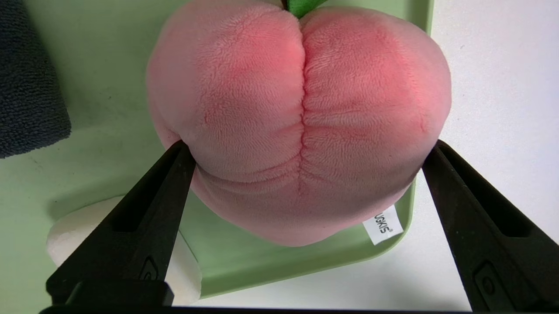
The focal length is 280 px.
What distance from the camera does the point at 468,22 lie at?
0.162 metres

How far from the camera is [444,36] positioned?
0.536 feet

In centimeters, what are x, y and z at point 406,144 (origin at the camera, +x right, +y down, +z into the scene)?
(3.9, -0.5, 8.9)

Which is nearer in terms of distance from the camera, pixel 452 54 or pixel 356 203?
pixel 356 203

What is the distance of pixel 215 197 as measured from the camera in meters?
0.113

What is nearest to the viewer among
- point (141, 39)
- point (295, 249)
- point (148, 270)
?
point (148, 270)

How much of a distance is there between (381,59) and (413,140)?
27 millimetres

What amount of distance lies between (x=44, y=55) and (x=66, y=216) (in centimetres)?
9.1

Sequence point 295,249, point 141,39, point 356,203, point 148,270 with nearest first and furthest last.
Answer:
point 148,270, point 356,203, point 141,39, point 295,249

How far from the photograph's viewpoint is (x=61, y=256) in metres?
0.153

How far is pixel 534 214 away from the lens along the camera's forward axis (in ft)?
0.807

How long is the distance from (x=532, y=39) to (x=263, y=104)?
191 millimetres

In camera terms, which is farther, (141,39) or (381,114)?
(141,39)

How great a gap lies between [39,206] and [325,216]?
0.564 feet

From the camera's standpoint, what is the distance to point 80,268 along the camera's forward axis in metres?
0.063

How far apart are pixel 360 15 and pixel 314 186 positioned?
58 millimetres

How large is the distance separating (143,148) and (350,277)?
19.4cm

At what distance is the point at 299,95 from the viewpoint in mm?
85

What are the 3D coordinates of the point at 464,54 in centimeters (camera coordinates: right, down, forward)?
(11.1, -6.3, 17.0)

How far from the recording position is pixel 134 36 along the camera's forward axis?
0.447ft

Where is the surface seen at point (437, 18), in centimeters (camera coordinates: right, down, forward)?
(8.8, -7.9, 15.8)

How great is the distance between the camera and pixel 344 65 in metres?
0.084

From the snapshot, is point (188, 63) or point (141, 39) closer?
point (188, 63)
